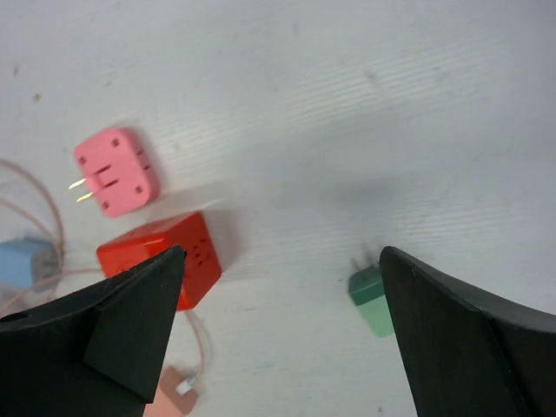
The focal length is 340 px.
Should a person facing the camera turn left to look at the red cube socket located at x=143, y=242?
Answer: no
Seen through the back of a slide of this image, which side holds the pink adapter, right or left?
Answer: right
